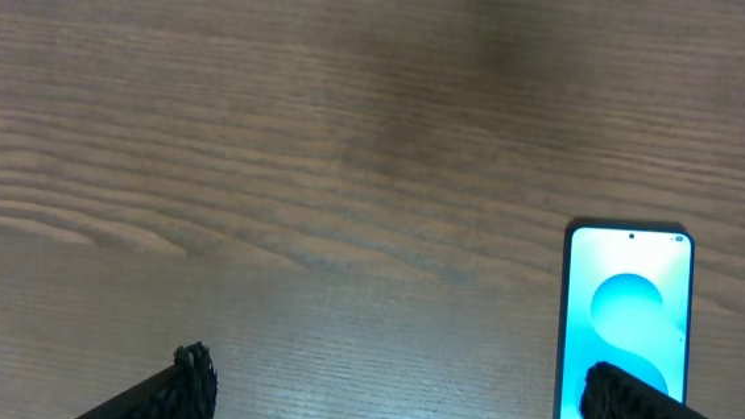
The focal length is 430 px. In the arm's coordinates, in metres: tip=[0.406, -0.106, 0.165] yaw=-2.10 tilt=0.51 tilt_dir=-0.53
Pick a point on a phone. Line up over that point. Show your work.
Phone: at (626, 274)
Where the gripper would land: (394, 305)
Offset right in the picture ≈ 0.140 m
Offset up in the picture ≈ 0.022 m
Picture right, in the arm's axes = (cos(yaw), sin(yaw)) = (cos(-2.10), sin(-2.10)) = (-0.505, -0.863)
Picture up, in the arm's axes = (-sin(yaw), cos(yaw)) = (0.863, -0.505)
Move = offset right × picture right + offset up × picture up = 0.140 × (-0.505, -0.863) + 0.022 × (0.863, -0.505) = (-0.052, -0.132) m
Goal = tip + move = (0.406, -0.106) + (-0.052, -0.132) = (0.354, -0.238) m
Distance to move = √((-0.052)² + (-0.132)²) = 0.142 m
Already lined up (within 0.02 m)? 0.142 ≥ 0.02, so no
